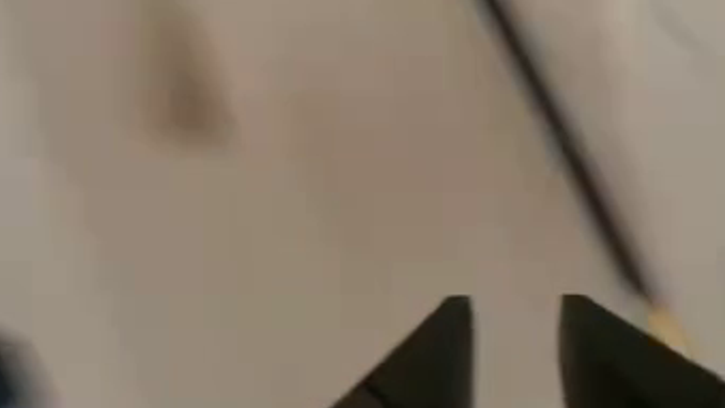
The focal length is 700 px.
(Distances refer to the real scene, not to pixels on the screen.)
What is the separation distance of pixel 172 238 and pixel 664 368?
0.130 metres

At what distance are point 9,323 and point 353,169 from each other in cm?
9.7

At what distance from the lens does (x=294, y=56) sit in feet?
0.533

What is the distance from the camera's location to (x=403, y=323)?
174 mm

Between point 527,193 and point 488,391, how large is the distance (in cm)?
5.3

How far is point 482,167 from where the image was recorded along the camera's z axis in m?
0.164

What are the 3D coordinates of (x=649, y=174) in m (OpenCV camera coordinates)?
(0.069, -0.007, 0.159)

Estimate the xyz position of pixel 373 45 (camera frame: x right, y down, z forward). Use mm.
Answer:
(3, -36, 160)

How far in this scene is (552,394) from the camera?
17.4 cm

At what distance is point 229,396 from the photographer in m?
0.185

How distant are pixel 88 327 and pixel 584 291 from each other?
0.125 meters

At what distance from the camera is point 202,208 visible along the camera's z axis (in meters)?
0.174

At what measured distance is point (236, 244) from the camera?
0.175 meters

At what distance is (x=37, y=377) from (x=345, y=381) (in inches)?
3.13

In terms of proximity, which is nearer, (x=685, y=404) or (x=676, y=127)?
(x=685, y=404)

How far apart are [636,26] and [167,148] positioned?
11.3cm

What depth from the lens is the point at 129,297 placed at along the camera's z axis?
181 millimetres

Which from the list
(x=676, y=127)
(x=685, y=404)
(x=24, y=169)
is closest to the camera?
(x=685, y=404)

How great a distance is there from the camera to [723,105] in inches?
6.03

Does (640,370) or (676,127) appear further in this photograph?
(676,127)

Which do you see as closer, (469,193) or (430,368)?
(430,368)

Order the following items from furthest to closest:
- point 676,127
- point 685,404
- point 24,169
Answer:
point 24,169, point 676,127, point 685,404

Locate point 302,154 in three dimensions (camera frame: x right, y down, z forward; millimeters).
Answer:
(-14, -12, 168)
